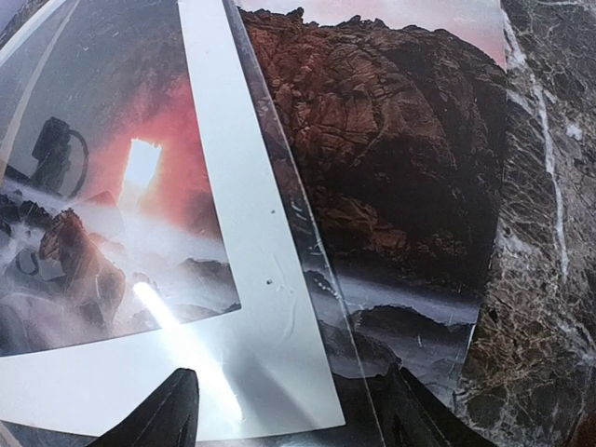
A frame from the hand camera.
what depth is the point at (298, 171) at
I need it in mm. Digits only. 114
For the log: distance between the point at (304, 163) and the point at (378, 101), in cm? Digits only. 3.7
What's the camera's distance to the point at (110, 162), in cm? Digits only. 14.0
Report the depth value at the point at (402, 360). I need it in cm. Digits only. 9.7
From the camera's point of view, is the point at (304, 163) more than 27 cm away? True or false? False
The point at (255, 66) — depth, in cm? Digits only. 12.7
